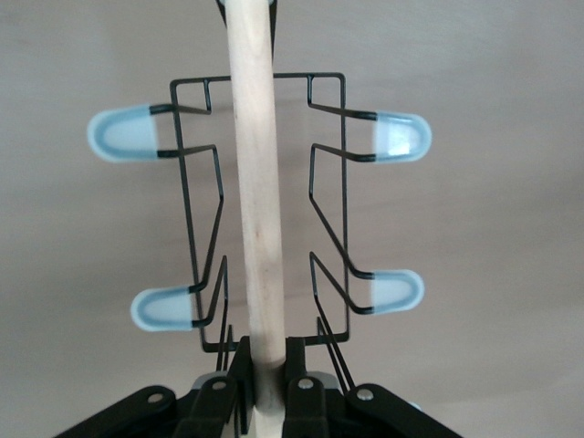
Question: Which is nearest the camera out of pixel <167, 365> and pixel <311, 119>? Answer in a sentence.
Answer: Of pixel <167, 365> and pixel <311, 119>, the camera is closer to pixel <311, 119>.

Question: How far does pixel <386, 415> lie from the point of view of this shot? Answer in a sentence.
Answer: Along the camera's viewing axis, pixel <386, 415> is 9.8 cm out.

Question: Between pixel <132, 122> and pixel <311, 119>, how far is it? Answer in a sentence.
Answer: Measured point to point, pixel <311, 119> and pixel <132, 122> are 29.4 cm apart.

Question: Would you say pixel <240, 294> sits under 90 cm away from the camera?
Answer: yes

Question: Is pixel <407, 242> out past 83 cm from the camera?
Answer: no

